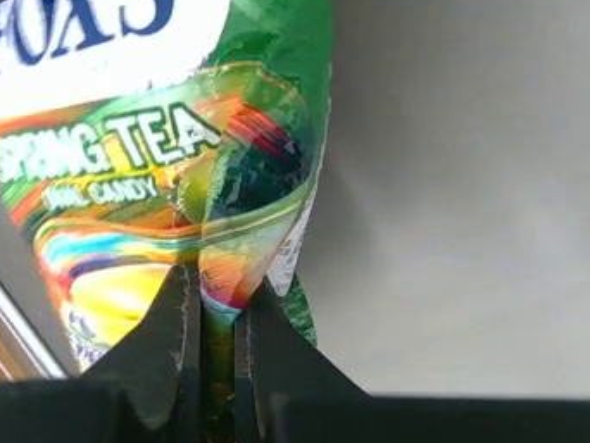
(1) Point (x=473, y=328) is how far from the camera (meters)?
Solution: about 0.188 m
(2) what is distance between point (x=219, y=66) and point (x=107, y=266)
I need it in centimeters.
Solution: about 4.8 cm
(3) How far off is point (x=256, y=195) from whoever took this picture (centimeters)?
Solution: about 11.2 cm
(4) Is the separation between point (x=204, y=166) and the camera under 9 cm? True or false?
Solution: false
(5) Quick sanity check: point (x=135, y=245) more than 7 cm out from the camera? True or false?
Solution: true
